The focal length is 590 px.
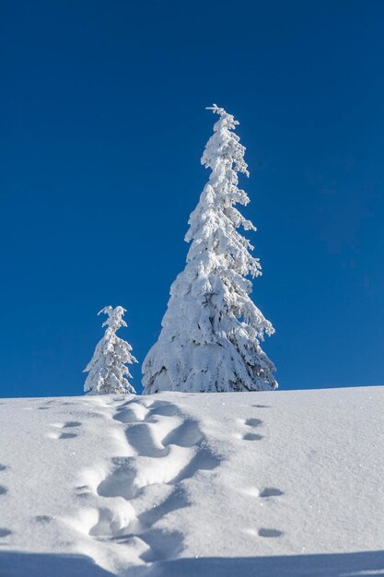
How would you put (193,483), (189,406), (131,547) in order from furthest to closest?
1. (189,406)
2. (193,483)
3. (131,547)

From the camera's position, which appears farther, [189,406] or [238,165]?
[238,165]

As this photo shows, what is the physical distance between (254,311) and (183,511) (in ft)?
46.6

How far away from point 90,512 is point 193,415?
2.91 m

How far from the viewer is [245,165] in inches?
811

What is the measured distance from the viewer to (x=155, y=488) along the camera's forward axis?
18.0 ft

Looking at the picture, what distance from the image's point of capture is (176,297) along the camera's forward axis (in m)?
19.3

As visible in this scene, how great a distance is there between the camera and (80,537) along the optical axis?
4.55m

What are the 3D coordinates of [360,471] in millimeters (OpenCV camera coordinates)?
(1672, 1814, 5898)

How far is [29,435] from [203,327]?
11.4m

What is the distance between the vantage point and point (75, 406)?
8602 mm

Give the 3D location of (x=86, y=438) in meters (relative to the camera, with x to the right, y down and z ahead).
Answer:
(-1.23, 1.74, 6.91)

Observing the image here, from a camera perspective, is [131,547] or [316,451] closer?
[131,547]

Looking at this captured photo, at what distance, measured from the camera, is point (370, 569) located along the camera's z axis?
4.02m

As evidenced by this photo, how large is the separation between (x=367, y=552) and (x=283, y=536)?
2.07 ft

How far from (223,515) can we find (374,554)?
4.10 feet

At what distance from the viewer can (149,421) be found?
7641 mm

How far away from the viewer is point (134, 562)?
4.21 metres

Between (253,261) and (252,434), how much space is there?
13.2 metres

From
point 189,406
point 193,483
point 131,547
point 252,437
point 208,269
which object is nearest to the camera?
point 131,547

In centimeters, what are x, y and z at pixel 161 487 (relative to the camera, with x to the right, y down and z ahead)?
(-28, 185, 554)

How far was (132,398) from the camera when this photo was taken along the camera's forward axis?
9469 mm

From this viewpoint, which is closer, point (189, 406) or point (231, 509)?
point (231, 509)
